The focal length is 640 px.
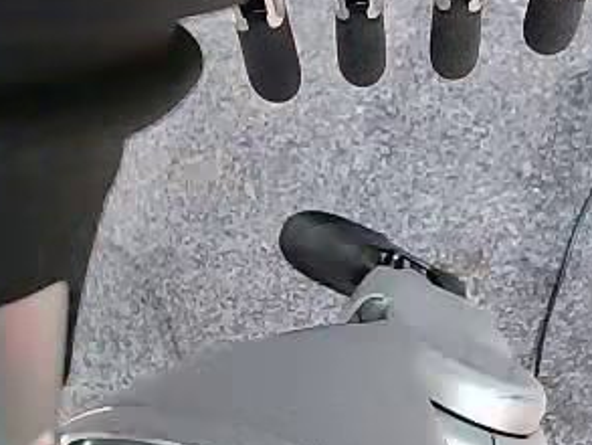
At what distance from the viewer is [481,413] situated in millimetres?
279

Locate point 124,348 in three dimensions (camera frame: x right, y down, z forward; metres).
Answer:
(-0.165, 0.126, 0.671)

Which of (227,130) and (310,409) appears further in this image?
(227,130)

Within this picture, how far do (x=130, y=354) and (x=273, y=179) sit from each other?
22.5 centimetres

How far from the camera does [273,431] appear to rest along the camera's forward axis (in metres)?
0.17

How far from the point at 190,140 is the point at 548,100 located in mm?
384

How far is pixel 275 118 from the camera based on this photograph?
68.1 cm

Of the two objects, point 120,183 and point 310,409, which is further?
point 120,183

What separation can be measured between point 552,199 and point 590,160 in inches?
2.41

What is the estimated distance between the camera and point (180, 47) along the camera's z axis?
69mm

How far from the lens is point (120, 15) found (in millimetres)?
59

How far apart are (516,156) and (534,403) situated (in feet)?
1.37

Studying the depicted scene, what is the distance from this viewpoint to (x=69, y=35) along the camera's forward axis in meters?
0.06

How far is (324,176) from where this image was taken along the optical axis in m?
0.67

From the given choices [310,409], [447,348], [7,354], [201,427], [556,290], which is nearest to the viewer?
[7,354]

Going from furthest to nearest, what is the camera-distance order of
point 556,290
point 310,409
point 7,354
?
point 556,290, point 310,409, point 7,354

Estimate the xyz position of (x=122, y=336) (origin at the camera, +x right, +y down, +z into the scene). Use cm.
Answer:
(-16.8, 11.4, 67.2)

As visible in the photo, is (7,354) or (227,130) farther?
(227,130)

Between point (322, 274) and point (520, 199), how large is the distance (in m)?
0.23

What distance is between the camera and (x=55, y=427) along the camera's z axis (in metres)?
0.08

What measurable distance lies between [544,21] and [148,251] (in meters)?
0.56

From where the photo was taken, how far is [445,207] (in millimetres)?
657

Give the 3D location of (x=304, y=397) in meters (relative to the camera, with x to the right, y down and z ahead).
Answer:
(0.003, 0.054, 0.199)
